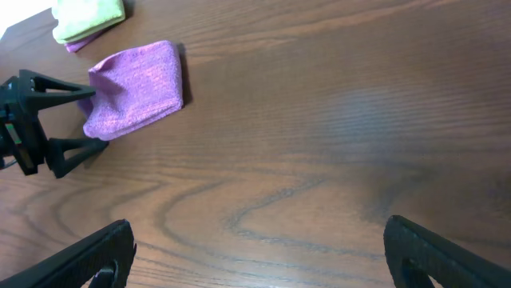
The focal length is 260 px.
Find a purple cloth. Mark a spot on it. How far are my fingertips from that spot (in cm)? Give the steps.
Where the fingertips would meet: at (252, 238), depth ≈ 9.5 cm
Purple cloth: at (136, 78), depth ≈ 37.2 cm
Forward = object depth - fingertip depth = 37.2 - 9.5 = 27.7 cm
Right of the fingertips ≈ -16.8 cm
Down from the fingertips ≈ -12.7 cm
Straight-line distance = √(forward² + right² + down²) = √(27.7² + (-16.8)² + (-12.7)²) = 34.8 cm
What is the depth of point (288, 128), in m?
0.282
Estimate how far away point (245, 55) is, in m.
0.349
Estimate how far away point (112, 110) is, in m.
0.352
